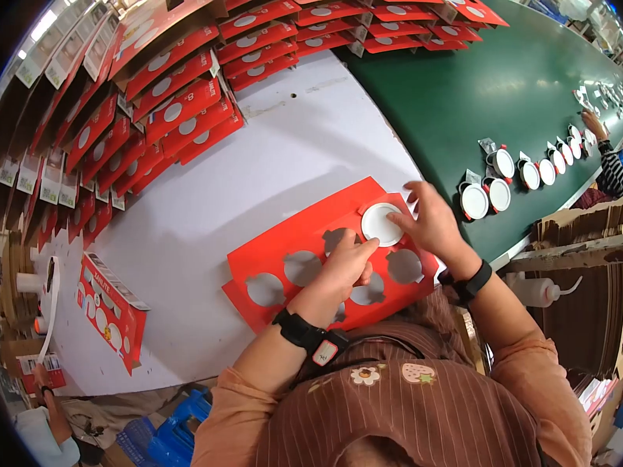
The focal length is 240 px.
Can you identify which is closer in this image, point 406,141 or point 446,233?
point 446,233

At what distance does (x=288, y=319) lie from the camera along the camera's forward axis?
301 millimetres

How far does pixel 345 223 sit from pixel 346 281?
113mm

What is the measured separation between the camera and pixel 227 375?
267 millimetres

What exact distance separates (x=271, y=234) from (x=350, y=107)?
36.1 centimetres

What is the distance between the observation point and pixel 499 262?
407mm

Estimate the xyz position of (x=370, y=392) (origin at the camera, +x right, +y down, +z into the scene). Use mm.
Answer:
(58, 163, 202)

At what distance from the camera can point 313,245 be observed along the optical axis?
1.312 ft

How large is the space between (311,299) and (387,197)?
0.738 ft

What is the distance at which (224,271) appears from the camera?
1.601 feet

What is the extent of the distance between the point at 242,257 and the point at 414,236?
288 millimetres

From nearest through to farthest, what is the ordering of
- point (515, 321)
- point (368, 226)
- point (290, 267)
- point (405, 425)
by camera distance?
point (405, 425) → point (515, 321) → point (368, 226) → point (290, 267)

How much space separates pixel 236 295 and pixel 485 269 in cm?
42.0

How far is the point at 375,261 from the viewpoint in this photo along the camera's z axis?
39.4 cm

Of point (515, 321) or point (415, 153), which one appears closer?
point (515, 321)

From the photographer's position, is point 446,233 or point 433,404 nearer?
point 433,404

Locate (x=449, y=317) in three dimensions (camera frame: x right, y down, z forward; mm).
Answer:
(301, 184, 440)

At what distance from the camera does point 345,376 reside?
0.218 meters

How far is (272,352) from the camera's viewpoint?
28.8 cm

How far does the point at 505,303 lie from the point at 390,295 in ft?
0.664

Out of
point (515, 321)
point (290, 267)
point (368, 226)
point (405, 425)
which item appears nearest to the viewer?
point (405, 425)

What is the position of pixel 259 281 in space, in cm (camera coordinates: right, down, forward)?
(-10.2, 9.3, 45.8)

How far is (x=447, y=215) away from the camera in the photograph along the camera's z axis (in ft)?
1.096
